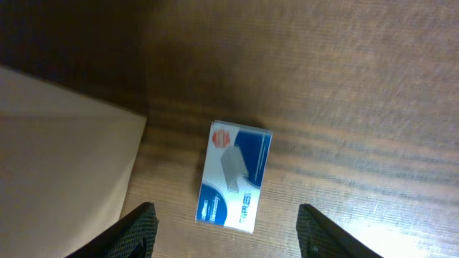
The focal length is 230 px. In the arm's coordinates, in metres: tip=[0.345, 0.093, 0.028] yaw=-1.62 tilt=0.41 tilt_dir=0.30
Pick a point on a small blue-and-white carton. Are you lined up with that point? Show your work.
Small blue-and-white carton: at (234, 175)
Spot straight below the gripper: (234, 194)
Offset right in the picture ≈ 0.001 m
Offset up in the picture ≈ 0.009 m
Picture right, in the arm's axes = (cos(yaw), sin(yaw)) = (cos(-1.62), sin(-1.62)) = (-0.049, -0.999)
Picture up, in the arm's axes = (-sin(yaw), cos(yaw)) = (0.999, -0.049)
Move = offset right × picture right + offset up × picture up = 0.001 × (-0.049, -0.999) + 0.009 × (0.999, -0.049) = (0.009, -0.001) m
Target = tip + move = (0.345, 0.093) + (0.009, -0.001) = (0.354, 0.092) m
Distance to move = √(0.009² + (-0.001)²) = 0.009 m
Lined up (within 0.02 m)? 0.009 < 0.02, so yes
